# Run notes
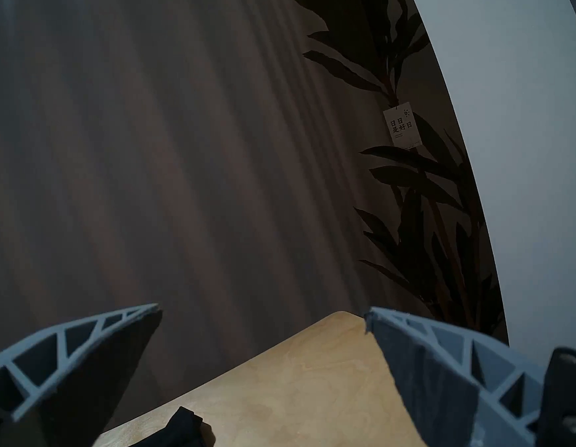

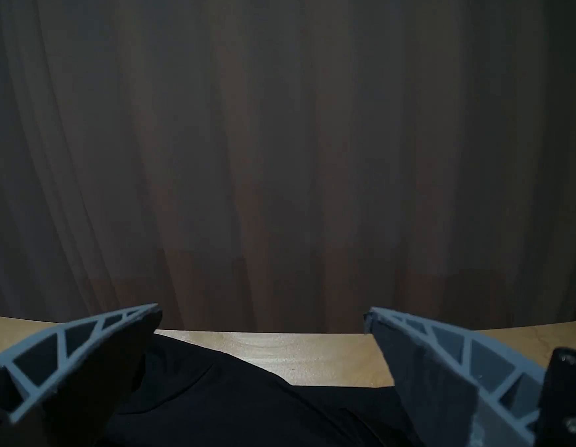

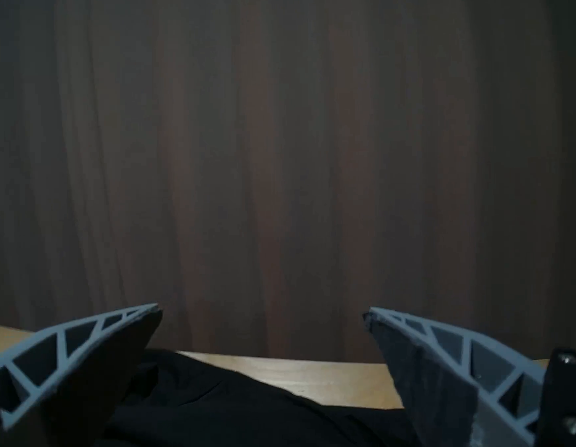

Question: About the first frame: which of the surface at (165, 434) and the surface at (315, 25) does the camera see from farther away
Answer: the surface at (315, 25)

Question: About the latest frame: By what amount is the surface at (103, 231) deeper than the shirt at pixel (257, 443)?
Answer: around 30.6 inches

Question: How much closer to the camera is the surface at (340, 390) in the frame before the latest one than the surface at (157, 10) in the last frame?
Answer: 21.3 inches

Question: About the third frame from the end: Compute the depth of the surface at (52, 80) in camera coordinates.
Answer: around 31.0 inches

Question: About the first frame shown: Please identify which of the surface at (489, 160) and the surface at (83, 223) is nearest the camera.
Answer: the surface at (489, 160)

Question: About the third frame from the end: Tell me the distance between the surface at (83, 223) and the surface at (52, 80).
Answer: around 16.5 inches

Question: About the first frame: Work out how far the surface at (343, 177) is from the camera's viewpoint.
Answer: around 45.2 inches

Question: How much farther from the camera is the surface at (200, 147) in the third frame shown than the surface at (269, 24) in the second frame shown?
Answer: 7.8 inches

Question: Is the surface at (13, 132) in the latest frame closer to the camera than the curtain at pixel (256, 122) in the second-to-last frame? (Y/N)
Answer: N

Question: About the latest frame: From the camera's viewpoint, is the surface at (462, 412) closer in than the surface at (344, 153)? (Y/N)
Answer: Y

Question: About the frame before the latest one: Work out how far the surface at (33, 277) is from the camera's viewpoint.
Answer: around 41.3 inches

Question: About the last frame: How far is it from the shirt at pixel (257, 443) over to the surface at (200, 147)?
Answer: around 31.1 inches

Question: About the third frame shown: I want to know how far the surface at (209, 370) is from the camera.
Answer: around 12.1 inches

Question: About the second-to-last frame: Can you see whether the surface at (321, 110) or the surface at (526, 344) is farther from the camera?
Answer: the surface at (321, 110)

